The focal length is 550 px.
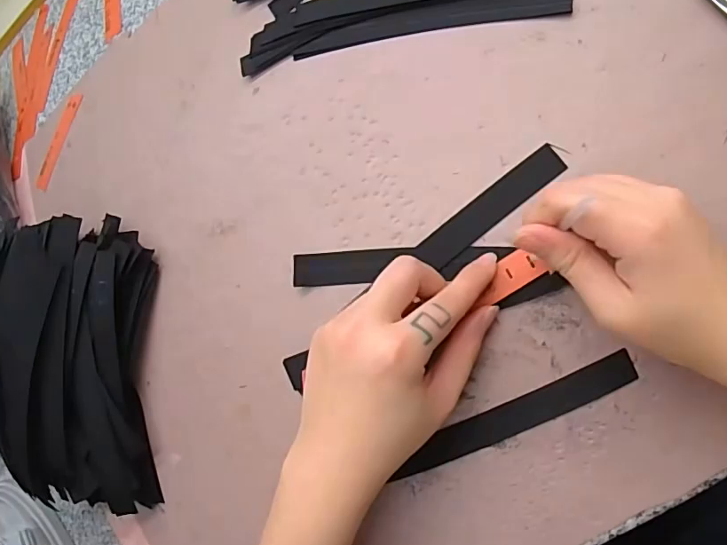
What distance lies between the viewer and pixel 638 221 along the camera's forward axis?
0.206 meters

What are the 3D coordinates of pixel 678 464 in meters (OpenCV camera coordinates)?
(0.188, 0.117, 0.276)

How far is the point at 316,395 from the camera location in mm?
282

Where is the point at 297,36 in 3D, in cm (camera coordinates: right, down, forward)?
(-5.6, -16.5, 36.2)

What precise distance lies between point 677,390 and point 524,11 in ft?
0.860

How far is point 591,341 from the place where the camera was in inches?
11.56

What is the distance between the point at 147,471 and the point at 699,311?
39.1 centimetres

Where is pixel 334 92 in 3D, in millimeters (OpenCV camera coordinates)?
(-25, -120, 356)

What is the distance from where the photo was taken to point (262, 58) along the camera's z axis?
37.0 centimetres

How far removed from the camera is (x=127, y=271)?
0.373 meters

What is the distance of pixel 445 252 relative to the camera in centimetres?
32.6

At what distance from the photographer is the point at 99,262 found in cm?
36.8

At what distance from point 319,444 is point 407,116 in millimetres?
204

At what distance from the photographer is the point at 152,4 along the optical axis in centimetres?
42.4

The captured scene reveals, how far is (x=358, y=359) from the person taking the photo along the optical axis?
259 mm
